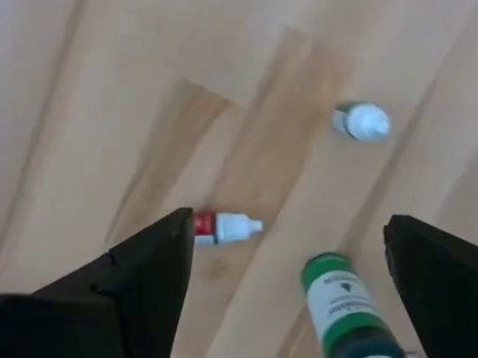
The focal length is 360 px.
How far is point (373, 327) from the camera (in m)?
0.158
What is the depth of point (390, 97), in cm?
20.0
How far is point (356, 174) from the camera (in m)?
0.210
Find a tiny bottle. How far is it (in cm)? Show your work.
Location: (222, 227)
Edge pixels: (228, 213), (228, 242)
Span in the image = 242 - 213 = 29 px
Actual span ≈ 1.6 cm
Depth = focal length * actual span / span in the image = 360 * 1.6 / 29 = 19.9 cm
